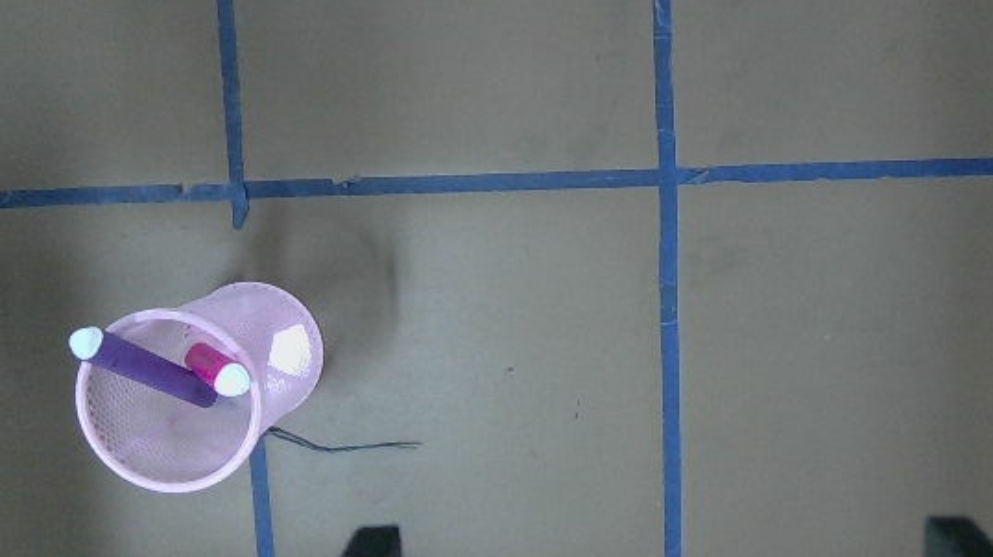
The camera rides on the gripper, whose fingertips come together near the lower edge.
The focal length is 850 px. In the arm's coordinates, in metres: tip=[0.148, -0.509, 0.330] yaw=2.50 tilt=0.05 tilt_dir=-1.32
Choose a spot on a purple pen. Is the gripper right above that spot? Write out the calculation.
Purple pen: at (93, 343)
Where the gripper would land: (638, 296)
Offset right in the picture ~ -0.238 m
Offset up in the picture ~ 0.001 m
Picture right, in the arm's axes = (cos(yaw), sin(yaw)) = (cos(2.50), sin(2.50)) = (-0.801, 0.598)
Picture up, in the arm's axes = (-sin(yaw), cos(yaw)) = (-0.598, -0.801)
Move = offset right * picture right + offset up * picture up = -0.238 * (-0.801, 0.598) + 0.001 * (-0.598, -0.801) = (0.190, -0.143) m
New position = tip + move = (0.148, -0.509) + (0.190, -0.143) = (0.338, -0.652) m
Distance to move = sqrt(0.190**2 + (-0.143)**2) = 0.238 m
Lined up (within 0.02 m)? 0.238 >= 0.02, so no
